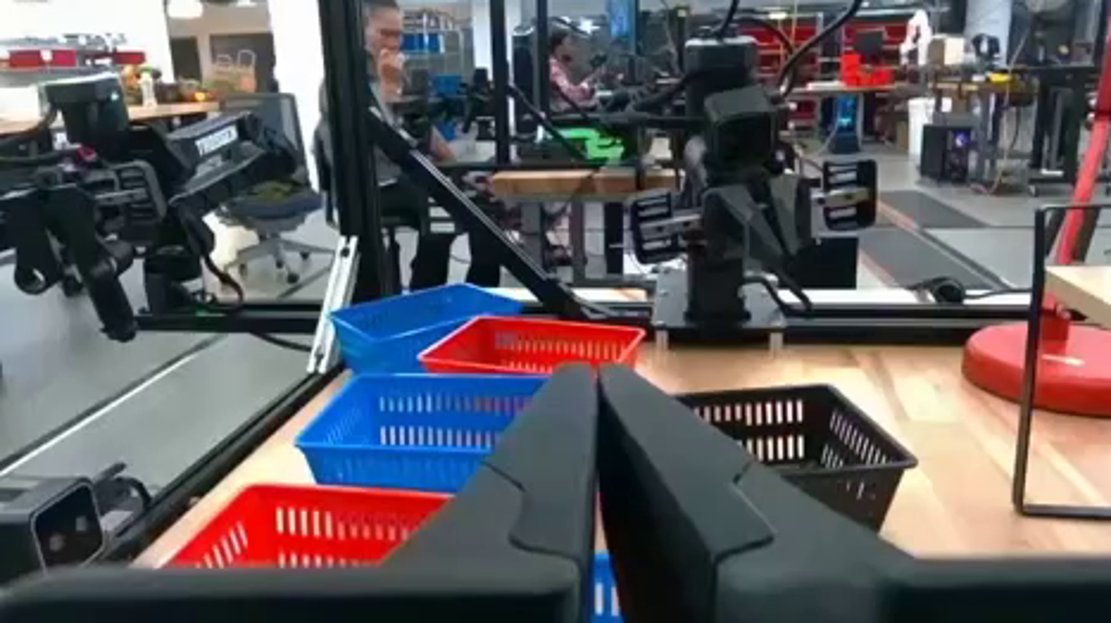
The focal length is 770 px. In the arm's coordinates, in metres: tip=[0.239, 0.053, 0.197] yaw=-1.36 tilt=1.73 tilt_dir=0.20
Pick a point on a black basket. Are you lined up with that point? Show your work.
Black basket: at (810, 436)
Where the gripper would land if lowered vertically: below the image
Gap right in the image: about 0.163 m
Gap up in the image: about 0.367 m
Image right, in the arm's axes = (cos(yaw), sin(yaw)) = (cos(-1.36), sin(-1.36)) = (0.209, -0.978)
Image up, in the arm's axes = (-sin(yaw), cos(yaw)) = (0.978, 0.209)
Move = gap right * image right + gap up * image up = 0.163 * (0.209, -0.978) + 0.367 * (0.978, 0.209) = (0.393, -0.083) m
Target = tip + move = (0.239, 0.053) + (0.393, -0.083) = (0.632, -0.030) m
Length of the move = sqrt(0.393^2 + (-0.083)^2) = 0.402 m
Lined up (within 0.02 m)? 0.402 >= 0.02, so no
